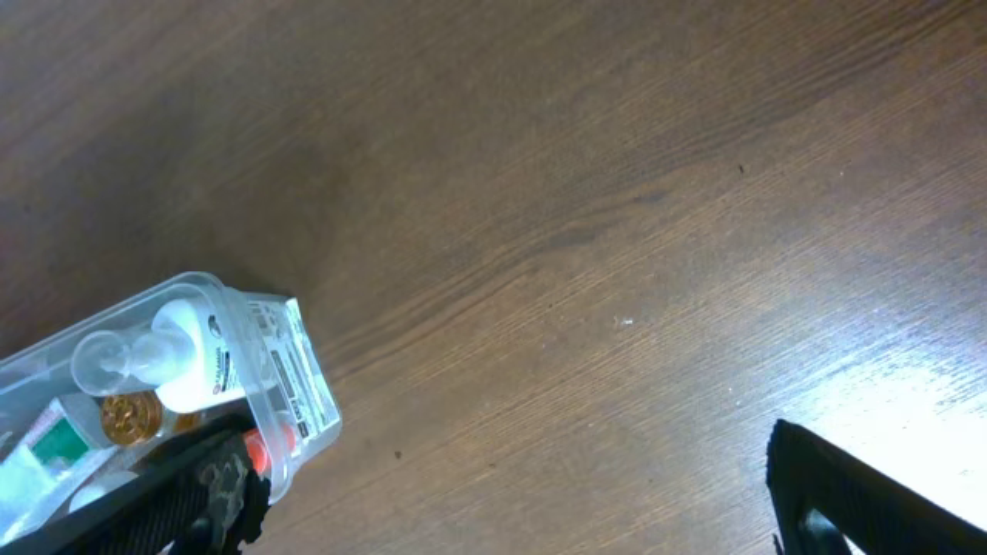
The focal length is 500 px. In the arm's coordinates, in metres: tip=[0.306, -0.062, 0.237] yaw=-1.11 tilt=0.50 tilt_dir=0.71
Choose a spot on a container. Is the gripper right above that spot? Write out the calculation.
Container: at (258, 318)
Spot straight below the gripper: (540, 347)
Gap right in the picture ≈ -0.168 m
Gap up in the picture ≈ 0.021 m
Picture right, in the arm's axes = (cos(yaw), sin(yaw)) = (cos(-1.11), sin(-1.11)) = (0.445, -0.896)
Picture up, in the arm's axes = (-sin(yaw), cos(yaw)) = (0.896, 0.445)
Move = gap right · picture right + gap up · picture up = -0.168 · (0.445, -0.896) + 0.021 · (0.896, 0.445) = (-0.056, 0.160) m
Goal = tip + move = (0.306, -0.062) + (-0.056, 0.160) = (0.250, 0.098) m
Distance to move = √((-0.056)² + 0.160²) = 0.170 m
Lined up (within 0.02 m)? 0.170 ≥ 0.02, so no
